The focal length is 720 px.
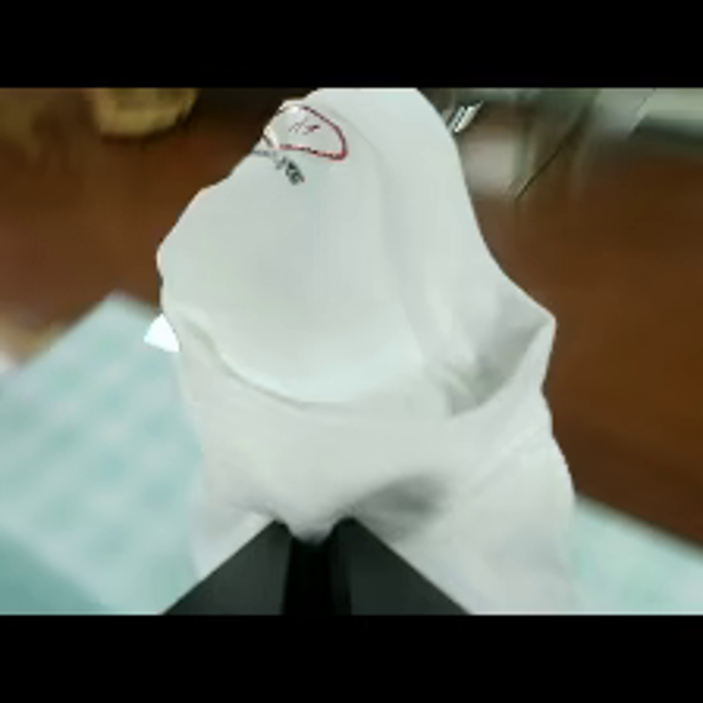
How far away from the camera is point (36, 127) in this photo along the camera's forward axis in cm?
141.3

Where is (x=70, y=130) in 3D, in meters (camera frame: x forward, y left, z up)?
(1.391, 0.453, 0.503)

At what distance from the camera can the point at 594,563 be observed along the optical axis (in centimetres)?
72.2

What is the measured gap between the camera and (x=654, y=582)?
0.70m

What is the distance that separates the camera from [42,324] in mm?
1026

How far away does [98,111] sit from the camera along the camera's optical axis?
1426 millimetres

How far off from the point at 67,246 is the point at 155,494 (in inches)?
20.57

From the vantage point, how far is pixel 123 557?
29.92 inches

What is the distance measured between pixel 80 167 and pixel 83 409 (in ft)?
1.92

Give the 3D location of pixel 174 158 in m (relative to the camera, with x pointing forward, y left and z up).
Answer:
(1.285, 0.234, 0.415)

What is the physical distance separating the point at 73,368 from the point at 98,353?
0.04 m

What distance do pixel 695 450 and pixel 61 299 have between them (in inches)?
33.82

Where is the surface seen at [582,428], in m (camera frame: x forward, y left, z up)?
(0.845, -0.325, -0.044)

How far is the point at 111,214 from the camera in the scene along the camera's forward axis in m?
1.19

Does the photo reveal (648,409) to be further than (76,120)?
No

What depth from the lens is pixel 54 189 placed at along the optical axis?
1.25 metres

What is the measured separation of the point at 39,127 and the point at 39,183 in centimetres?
21.1

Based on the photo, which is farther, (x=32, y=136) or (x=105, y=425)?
(x=32, y=136)

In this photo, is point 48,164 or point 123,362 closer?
point 123,362

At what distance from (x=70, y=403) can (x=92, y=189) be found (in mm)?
492

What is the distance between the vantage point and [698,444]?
81.8 cm
